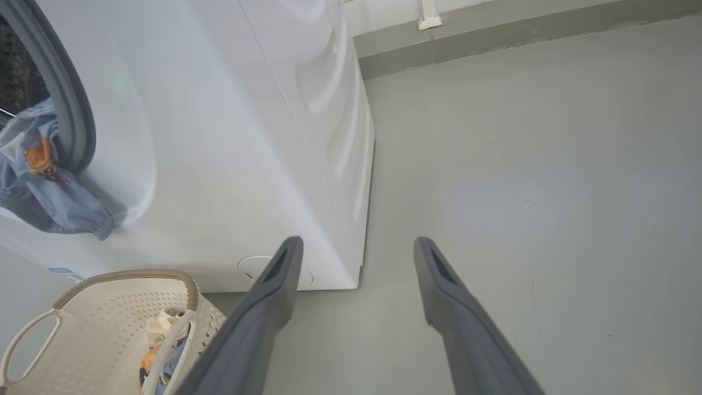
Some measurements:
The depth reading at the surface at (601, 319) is 301 mm.
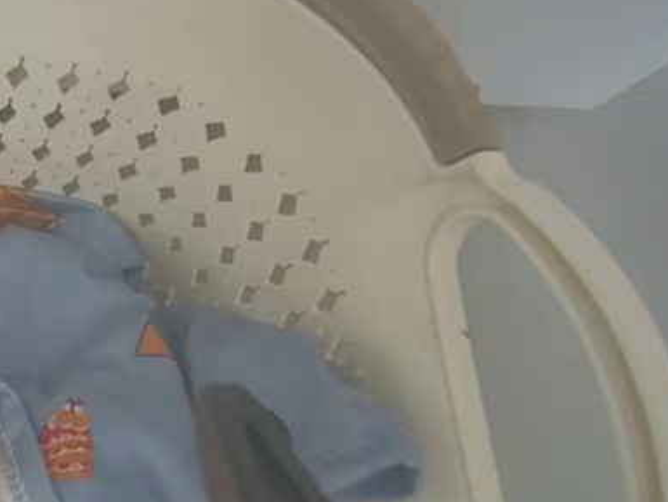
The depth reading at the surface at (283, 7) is 166 mm.
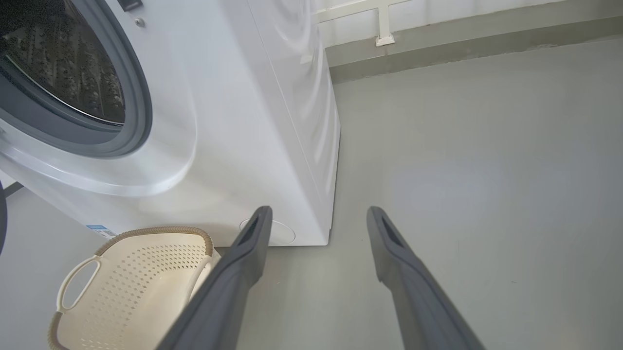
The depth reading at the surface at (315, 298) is 413 mm.
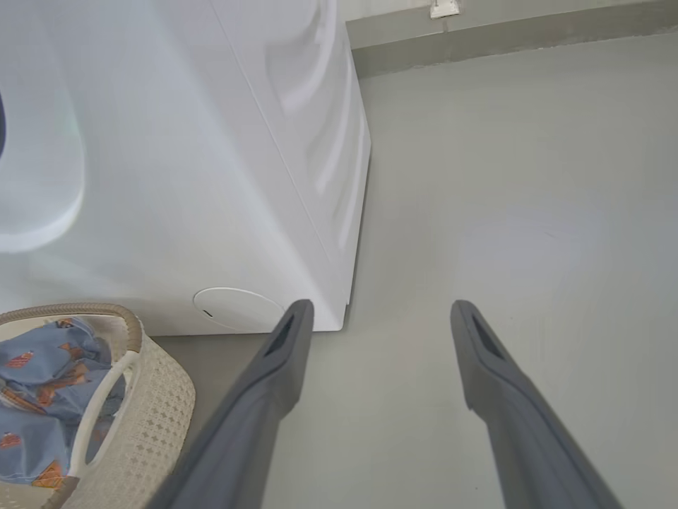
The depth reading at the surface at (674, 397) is 281 mm.
